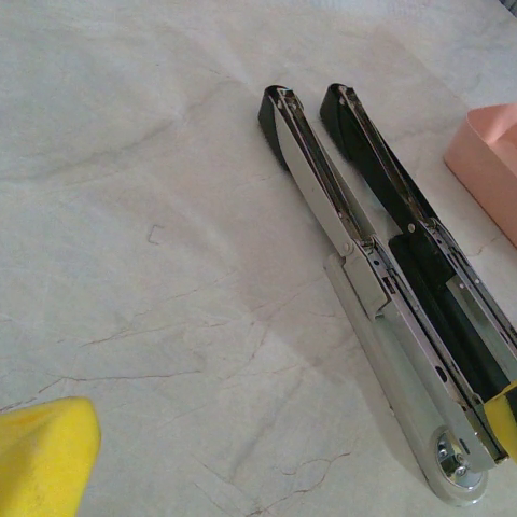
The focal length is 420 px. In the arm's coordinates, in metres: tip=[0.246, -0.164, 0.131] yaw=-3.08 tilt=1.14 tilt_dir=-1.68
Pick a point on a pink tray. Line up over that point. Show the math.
Pink tray: pixel (507, 145)
Where the gripper would land: (214, 499)
Offset right in the image ≈ 0.255 m
Offset up in the image ≈ 0.328 m
Image right, in the arm's axes = (cos(yaw), sin(yaw)) = (cos(-3.08), sin(-3.08)) = (-0.998, -0.062)
Image up, in the arm's axes = (-sin(yaw), cos(yaw)) = (0.062, -0.998)
Move = offset right × image right + offset up × image up = 0.255 × (-0.998, -0.062) + 0.328 × (0.062, -0.998) = (-0.234, -0.343) m
New position = tip + move = (0.246, -0.164) + (-0.234, -0.343) = (0.012, -0.507) m
Distance to move = √((-0.234)² + (-0.343)²) = 0.415 m
Lined up before moving (within 0.02 m)? 0.415 ≥ 0.02, so no
